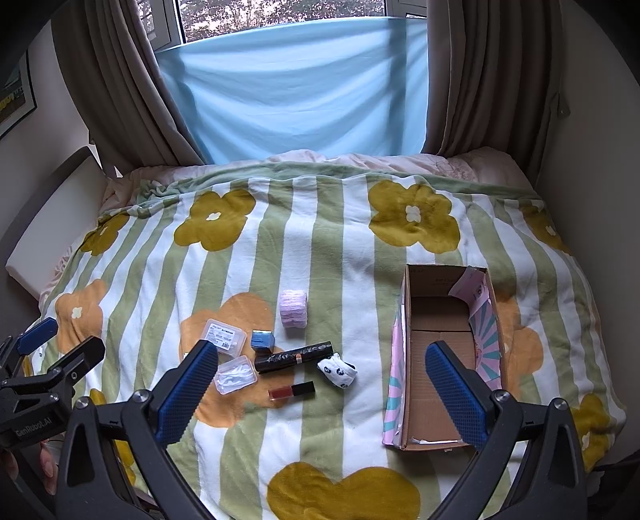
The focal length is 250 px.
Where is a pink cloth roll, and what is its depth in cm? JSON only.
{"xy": [294, 309], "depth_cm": 45.9}
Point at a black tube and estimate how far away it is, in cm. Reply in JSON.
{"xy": [295, 357], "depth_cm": 41.9}
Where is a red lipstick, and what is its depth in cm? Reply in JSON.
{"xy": [291, 390], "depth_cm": 39.3}
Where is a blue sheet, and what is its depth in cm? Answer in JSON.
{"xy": [296, 88], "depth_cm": 78.6}
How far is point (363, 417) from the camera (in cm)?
36.8
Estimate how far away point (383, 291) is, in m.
0.509
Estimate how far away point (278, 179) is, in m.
0.709
